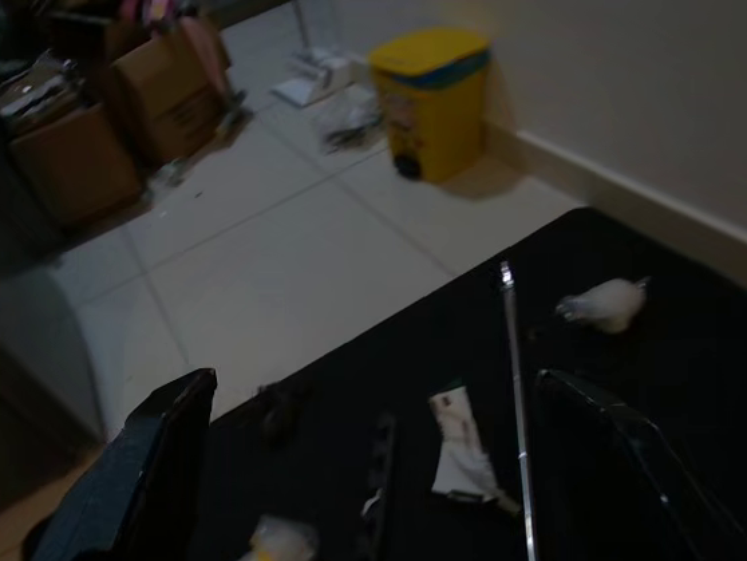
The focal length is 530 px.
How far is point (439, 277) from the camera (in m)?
0.900
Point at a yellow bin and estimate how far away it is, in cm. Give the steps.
Pixel: (433, 70)
Opposite edges: (424, 31), (457, 172)
Size in the image = √((457 − 424)² + (172 − 31)²) = 145 px
Actual size ≈ 26.9 cm
Distance = focal length × actual size ÷ size in the image = 530 × 26.9 ÷ 145 = 98.3 cm
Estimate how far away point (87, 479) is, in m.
0.073
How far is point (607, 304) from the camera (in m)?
0.720
